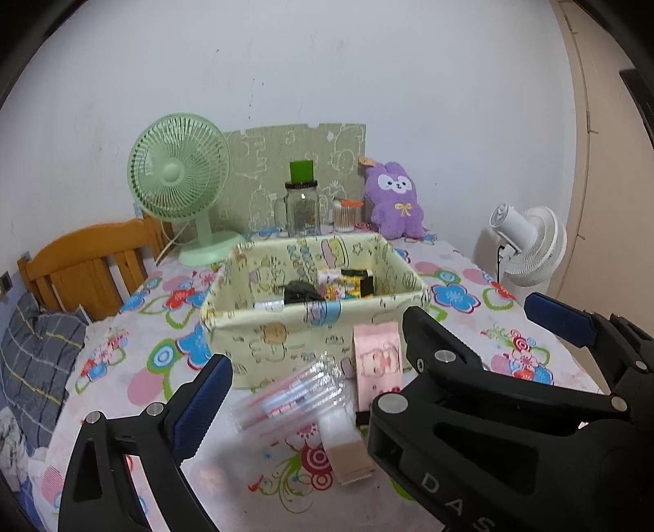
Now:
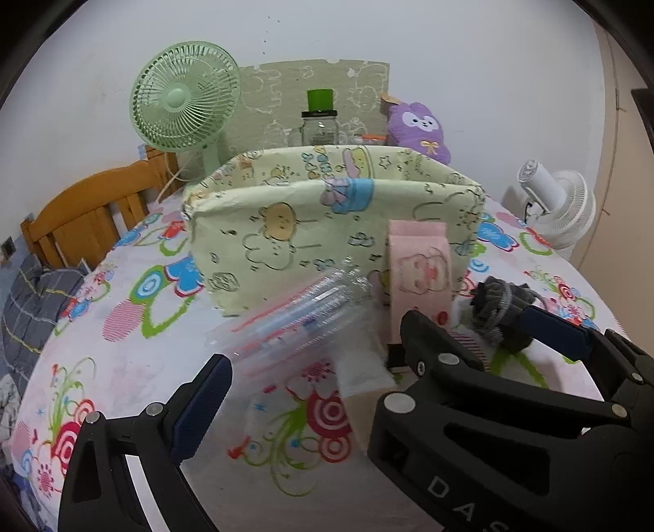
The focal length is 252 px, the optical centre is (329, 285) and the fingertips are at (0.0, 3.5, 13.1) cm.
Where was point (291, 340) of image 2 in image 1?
[288, 412]
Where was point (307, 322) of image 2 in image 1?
[299, 400]
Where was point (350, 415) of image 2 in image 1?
[331, 460]
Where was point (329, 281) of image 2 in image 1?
[312, 370]
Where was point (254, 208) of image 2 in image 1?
[256, 325]
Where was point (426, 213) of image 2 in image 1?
[381, 318]
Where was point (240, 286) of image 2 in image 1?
[248, 372]
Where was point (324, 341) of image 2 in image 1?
[311, 412]
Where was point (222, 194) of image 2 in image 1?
[232, 315]
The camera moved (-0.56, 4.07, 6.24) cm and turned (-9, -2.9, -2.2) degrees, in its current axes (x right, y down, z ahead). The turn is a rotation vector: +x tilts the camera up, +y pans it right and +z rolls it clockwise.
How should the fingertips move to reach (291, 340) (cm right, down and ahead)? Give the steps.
In image 1: (288, 412)
Lens distortion: too large to triangulate
Estimated depth ≈ 13.6 cm
Right of the camera = (x - centre x) × depth / focal length = (291 - 329) × 13.6 / 252 = -2.1 cm
Down from the camera = (y - centre y) × depth / focal length = (340 - 285) × 13.6 / 252 = 3.0 cm
From the fingertips = (right, down, depth) - fingertips = (-2.1, 3.0, 13.6) - (0.0, 3.5, 13.1) = (-2.1, -0.5, 0.5) cm
Would the fingertips close on that exact spot? maybe
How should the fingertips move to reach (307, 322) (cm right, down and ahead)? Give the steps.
In image 1: (299, 400)
Lens distortion: too large to triangulate
Estimated depth ≈ 13.9 cm
Right of the camera = (x - centre x) × depth / focal length = (307 - 329) × 13.9 / 252 = -1.2 cm
Down from the camera = (y - centre y) × depth / focal length = (322 - 285) × 13.9 / 252 = 2.0 cm
From the fingertips = (right, down, depth) - fingertips = (-1.2, 2.0, 13.9) - (0.0, 3.5, 13.1) = (-1.2, -1.5, 0.8) cm
Would the fingertips close on that exact spot? maybe
